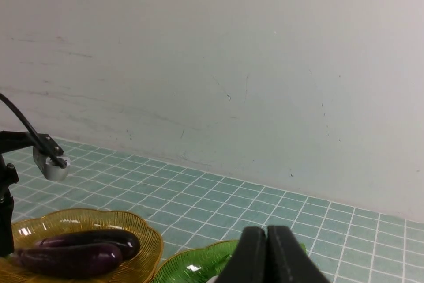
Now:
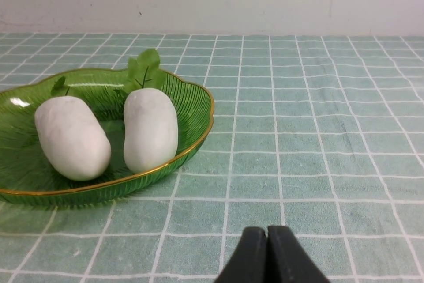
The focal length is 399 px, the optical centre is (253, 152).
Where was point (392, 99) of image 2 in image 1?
out of view
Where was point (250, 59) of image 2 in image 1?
[384, 248]
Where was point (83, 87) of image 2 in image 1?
hidden
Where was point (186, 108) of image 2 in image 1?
out of view
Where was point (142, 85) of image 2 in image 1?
hidden
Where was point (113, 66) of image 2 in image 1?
[261, 228]
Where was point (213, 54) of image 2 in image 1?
[348, 233]
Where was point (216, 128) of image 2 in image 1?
out of view
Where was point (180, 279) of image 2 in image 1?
out of view
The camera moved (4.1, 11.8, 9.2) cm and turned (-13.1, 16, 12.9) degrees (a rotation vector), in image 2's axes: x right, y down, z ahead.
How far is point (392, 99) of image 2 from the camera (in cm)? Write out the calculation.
In image 1: out of view, so can't triangulate
Estimated depth ≈ 52.2 cm
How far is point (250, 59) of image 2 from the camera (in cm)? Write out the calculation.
In image 1: (384, 248)
Lens distortion: small
With the camera's turn undone = (384, 248) rotated by (13.1, -16, -12.9) degrees = (274, 136)
Parallax in y = 136 − 59 = 77 px
Pixels from centre = 136 − 152 = -16 px
Depth = (focal length × move down − pixels from centre × move ahead) / parallax = (399 × 11.8 − (-16) × 9.2) / 77 = (4708.2 − (-147.2)) / 77 = 4855.4 / 77 = 63.1 cm
